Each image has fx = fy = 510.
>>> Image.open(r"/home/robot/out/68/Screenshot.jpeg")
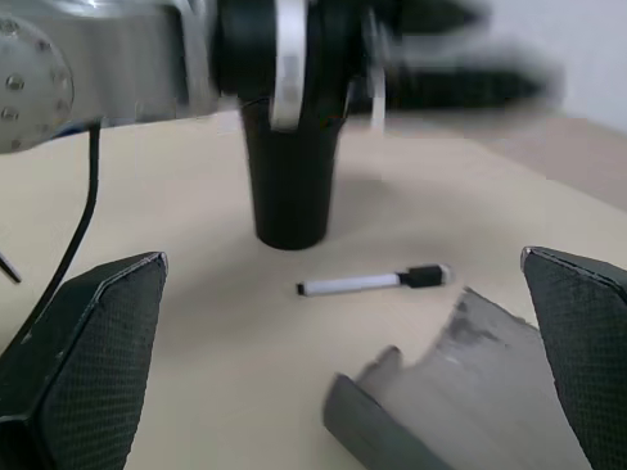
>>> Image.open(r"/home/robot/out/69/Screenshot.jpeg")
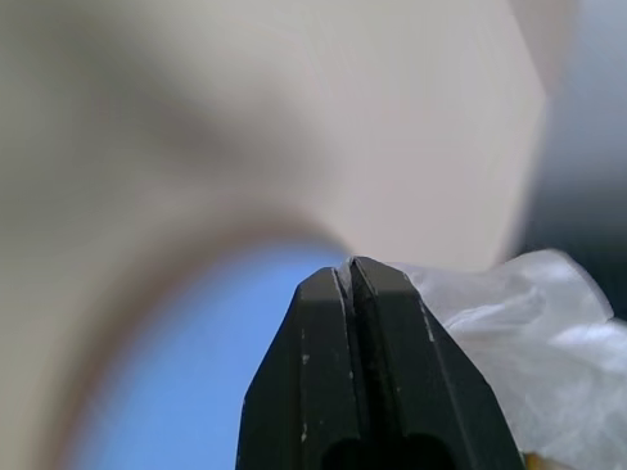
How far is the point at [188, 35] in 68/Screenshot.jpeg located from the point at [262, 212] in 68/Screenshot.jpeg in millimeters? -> 179
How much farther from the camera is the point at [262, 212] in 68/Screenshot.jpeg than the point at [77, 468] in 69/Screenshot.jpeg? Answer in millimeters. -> 212
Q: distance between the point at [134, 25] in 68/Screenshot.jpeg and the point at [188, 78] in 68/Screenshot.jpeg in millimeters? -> 29
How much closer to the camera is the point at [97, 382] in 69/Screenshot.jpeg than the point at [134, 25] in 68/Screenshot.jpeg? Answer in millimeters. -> 30
